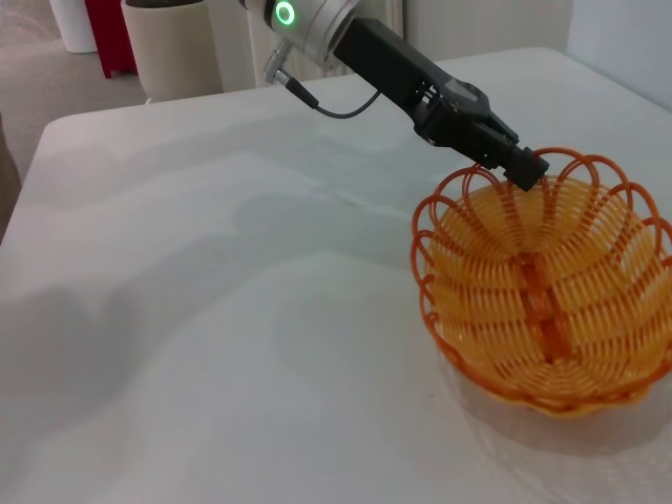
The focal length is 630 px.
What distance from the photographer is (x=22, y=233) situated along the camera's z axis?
49.4 centimetres

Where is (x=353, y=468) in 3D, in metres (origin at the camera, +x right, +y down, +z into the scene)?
(0.005, 0.099, 0.294)

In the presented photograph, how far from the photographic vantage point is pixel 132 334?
386mm

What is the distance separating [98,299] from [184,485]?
169 millimetres

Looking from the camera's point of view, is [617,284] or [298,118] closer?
[617,284]

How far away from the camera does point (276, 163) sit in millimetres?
571

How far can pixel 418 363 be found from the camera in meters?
0.348

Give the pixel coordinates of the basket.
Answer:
(538, 294)

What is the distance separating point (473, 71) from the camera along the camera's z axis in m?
0.737

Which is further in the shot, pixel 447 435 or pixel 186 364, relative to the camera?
pixel 186 364

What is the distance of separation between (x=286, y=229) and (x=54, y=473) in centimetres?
23.0

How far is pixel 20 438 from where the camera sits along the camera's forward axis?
1.061ft

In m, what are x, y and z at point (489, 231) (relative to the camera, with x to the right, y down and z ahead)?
(0.090, -0.013, 0.389)

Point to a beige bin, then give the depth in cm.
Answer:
(167, 43), 207.0 cm

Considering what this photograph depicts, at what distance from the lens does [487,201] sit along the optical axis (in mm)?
389

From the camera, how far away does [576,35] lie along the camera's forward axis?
756mm

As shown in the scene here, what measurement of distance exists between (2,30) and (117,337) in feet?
12.096

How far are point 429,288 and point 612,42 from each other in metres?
0.481

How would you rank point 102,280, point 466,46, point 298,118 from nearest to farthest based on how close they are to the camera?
point 102,280 < point 298,118 < point 466,46
